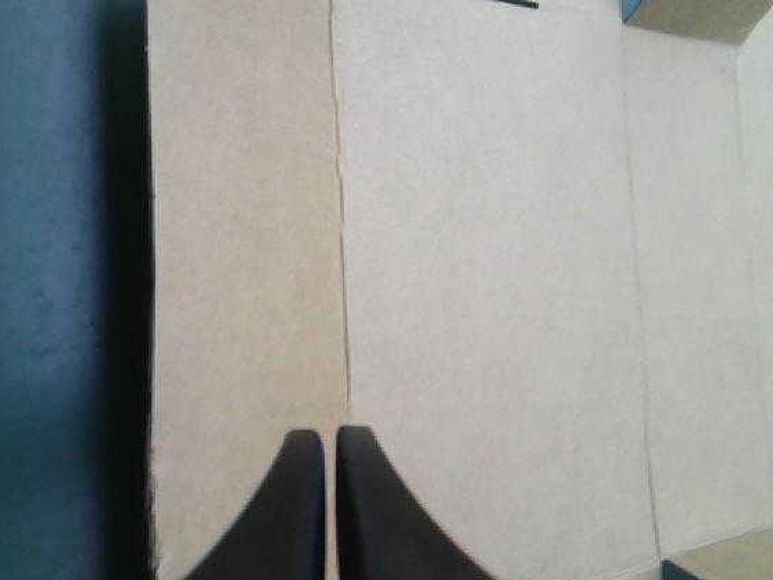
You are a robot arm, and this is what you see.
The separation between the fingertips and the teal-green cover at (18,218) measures 15.8 cm.
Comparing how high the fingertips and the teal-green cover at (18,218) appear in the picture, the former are lower.
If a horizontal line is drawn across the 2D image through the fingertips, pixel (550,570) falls below it.
